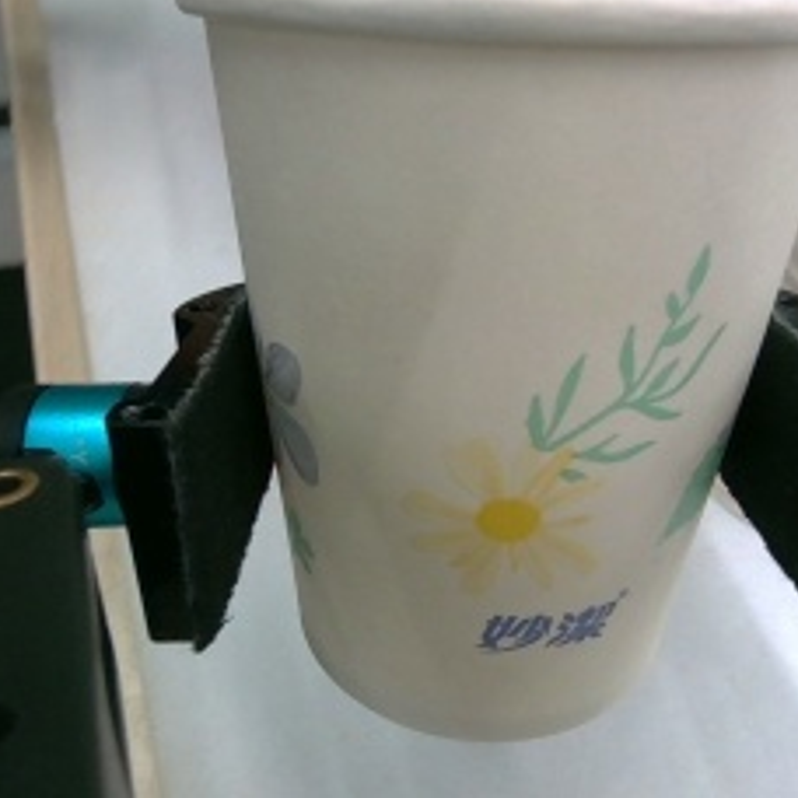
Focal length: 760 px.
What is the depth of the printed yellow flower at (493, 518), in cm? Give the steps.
Real size: about 1.7 cm
Edge pixels: (421, 518), (589, 518)
Apparent size = 589 - 421 = 168 px
Depth = focal length * real size / apparent size = 760 * 1.7 / 168 = 7.7 cm
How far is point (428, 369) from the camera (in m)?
0.07
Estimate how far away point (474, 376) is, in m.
0.07
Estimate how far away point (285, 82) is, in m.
0.06
